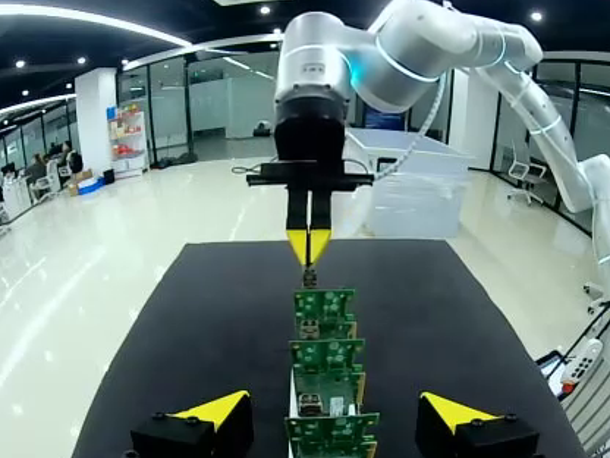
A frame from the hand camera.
depth of the spot at 94,162: 496 cm
straight-line distance the spot at 151,320 to the spot at 557,388: 94 cm
Euclidean distance the spot at 98,313 to the spot at 541,375: 231 cm
the spot at 557,388 camera distance: 50 cm
larger camera distance the spot at 578,129 or the spot at 201,68: The spot at 201,68
